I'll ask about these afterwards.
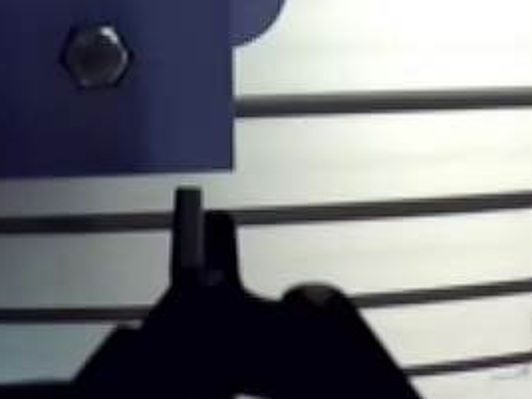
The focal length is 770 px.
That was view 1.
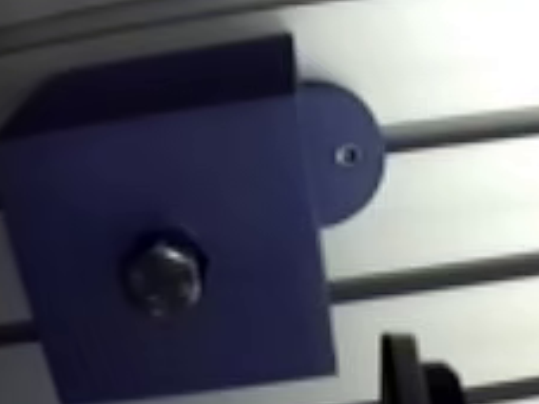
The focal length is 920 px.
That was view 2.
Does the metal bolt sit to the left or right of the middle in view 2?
left
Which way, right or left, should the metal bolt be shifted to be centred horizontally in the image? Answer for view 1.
right
